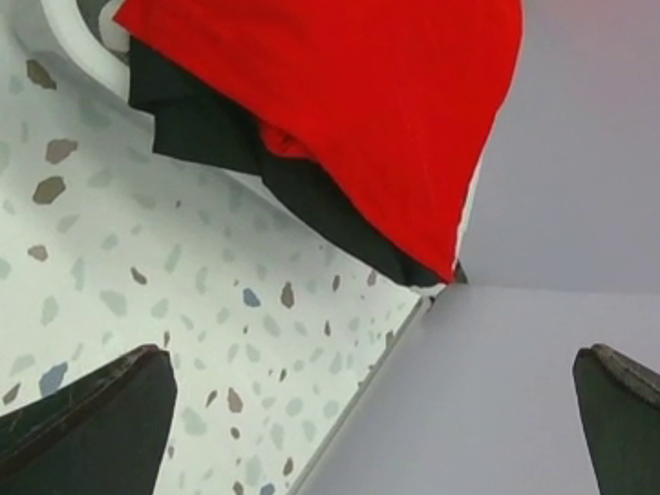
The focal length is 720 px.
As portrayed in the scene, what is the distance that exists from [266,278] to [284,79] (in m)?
0.238

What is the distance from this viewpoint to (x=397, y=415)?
0.661 m

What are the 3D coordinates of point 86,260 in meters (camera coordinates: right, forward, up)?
(-0.137, 0.416, -0.007)

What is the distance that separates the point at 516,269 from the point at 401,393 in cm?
18.2

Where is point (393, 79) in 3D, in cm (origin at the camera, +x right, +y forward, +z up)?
(3.4, 38.3, 8.9)

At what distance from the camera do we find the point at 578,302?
698mm

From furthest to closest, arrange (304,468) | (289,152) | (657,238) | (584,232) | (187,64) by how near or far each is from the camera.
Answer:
(584,232) > (657,238) > (304,468) > (289,152) > (187,64)

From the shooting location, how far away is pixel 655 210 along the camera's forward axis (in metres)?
0.613

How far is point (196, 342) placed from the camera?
479 mm

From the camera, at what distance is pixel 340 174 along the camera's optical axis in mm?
358

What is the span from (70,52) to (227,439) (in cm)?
29.8

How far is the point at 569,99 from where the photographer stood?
1.945 feet

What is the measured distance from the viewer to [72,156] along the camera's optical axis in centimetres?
40.8

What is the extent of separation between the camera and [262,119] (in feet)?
1.047

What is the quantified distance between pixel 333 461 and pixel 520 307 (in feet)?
0.810

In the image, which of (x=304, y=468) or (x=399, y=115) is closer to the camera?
(x=399, y=115)

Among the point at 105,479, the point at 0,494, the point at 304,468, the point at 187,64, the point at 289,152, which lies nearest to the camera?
the point at 0,494

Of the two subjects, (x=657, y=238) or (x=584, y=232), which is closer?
(x=657, y=238)

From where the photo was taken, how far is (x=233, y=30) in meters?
0.299

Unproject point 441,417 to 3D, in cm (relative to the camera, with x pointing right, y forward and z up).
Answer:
(10.1, 64.0, -15.3)

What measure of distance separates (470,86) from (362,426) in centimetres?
33.3

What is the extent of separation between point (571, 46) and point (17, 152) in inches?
16.22
